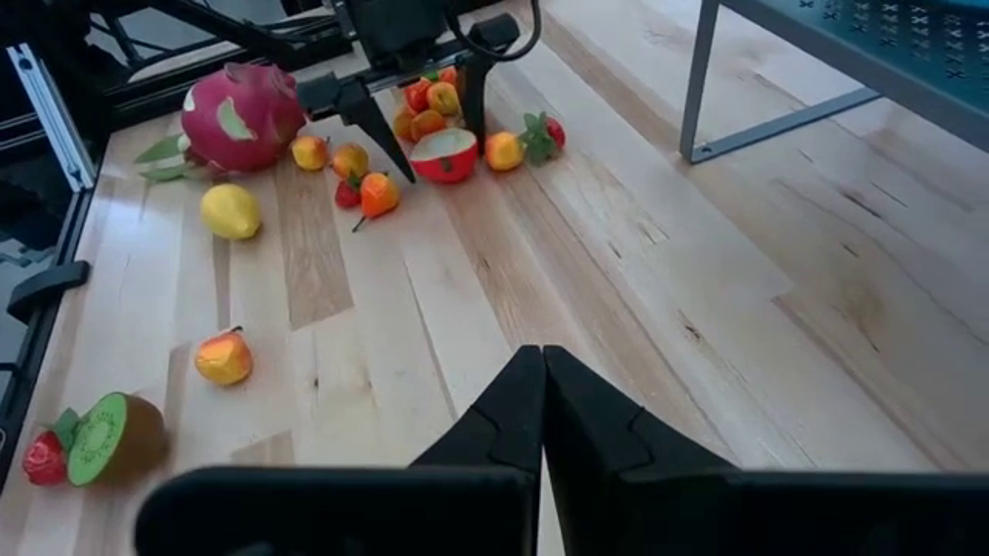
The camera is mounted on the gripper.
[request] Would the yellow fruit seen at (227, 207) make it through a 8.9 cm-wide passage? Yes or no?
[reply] Yes.
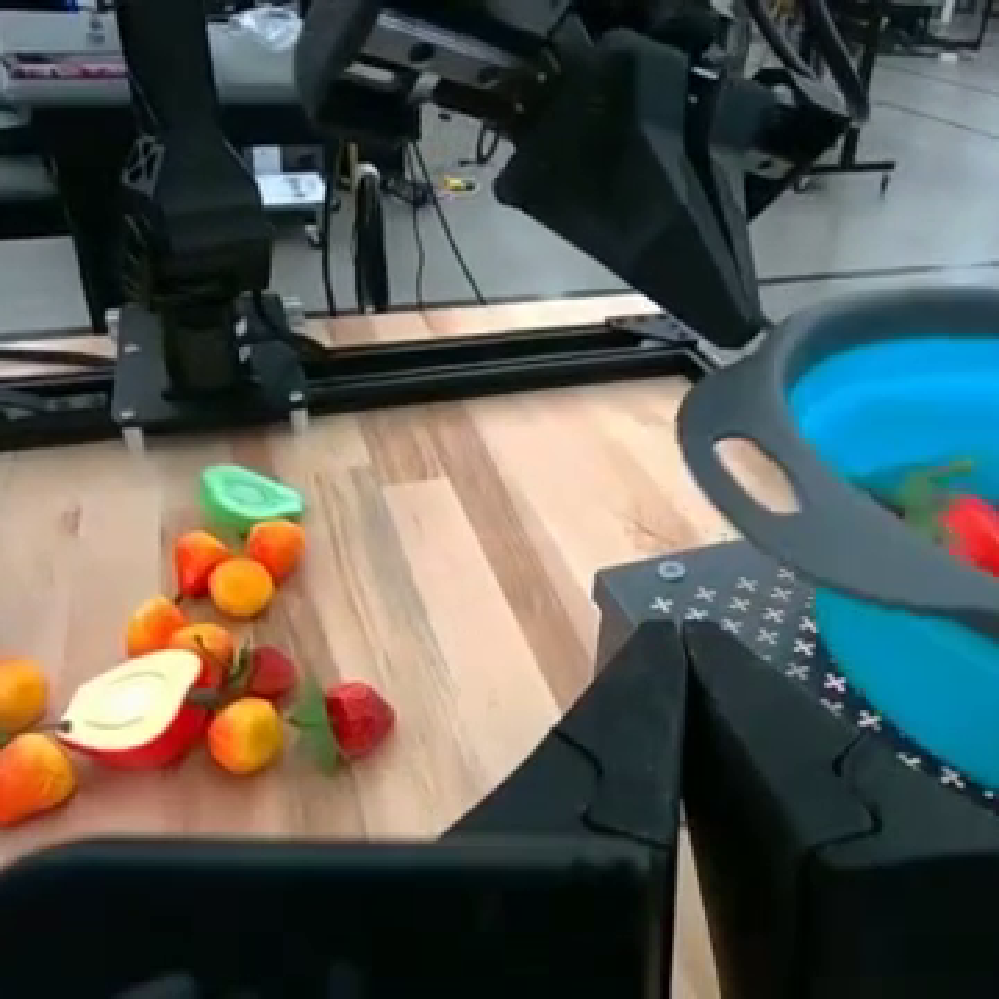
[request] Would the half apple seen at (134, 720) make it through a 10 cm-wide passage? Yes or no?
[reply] Yes.
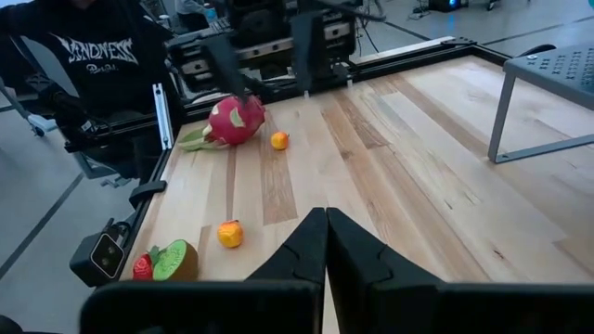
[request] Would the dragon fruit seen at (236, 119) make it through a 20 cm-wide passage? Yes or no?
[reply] Yes.
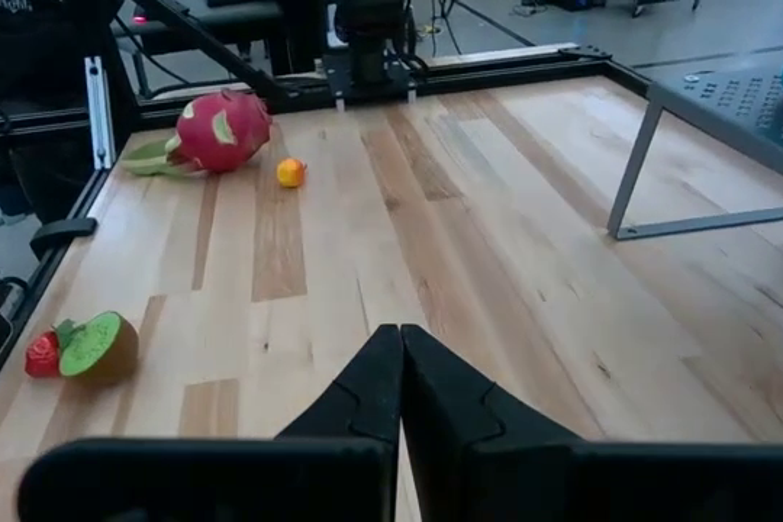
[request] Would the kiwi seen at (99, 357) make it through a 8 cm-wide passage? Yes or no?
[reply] Yes.
